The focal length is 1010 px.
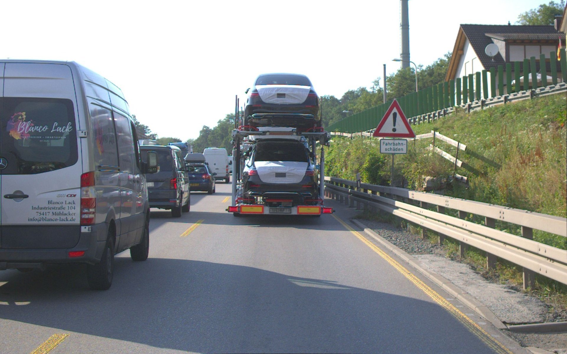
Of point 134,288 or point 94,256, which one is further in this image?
point 134,288

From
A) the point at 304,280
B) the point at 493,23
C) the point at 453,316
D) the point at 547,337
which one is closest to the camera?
the point at 547,337

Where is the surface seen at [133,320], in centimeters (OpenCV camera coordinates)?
(-144, 142, 980)

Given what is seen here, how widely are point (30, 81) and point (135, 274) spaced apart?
4.10 metres

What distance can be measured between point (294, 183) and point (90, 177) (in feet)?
44.8

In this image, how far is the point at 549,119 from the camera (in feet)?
114

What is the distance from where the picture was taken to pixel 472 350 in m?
8.33

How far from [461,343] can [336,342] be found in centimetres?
107

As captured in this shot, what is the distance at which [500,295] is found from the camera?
11144 mm

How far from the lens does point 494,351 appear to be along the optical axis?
823 centimetres

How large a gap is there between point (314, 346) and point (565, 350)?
2226mm

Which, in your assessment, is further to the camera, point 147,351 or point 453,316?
point 453,316

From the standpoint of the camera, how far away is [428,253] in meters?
16.8

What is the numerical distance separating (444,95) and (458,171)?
18.4 metres

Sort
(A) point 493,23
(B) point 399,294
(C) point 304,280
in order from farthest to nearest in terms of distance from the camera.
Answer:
(A) point 493,23 > (C) point 304,280 > (B) point 399,294

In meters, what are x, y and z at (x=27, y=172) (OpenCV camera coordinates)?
(-2.54, -0.01, 10.10)

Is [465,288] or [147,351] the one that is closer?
[147,351]

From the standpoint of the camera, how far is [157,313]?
33.2ft

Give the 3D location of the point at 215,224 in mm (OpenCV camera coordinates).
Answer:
(-1627, 1232, 24718)

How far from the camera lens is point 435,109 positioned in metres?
48.2

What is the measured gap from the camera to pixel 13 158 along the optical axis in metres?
10.2

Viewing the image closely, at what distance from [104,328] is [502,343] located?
3.80 metres

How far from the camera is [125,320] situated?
9.78 m
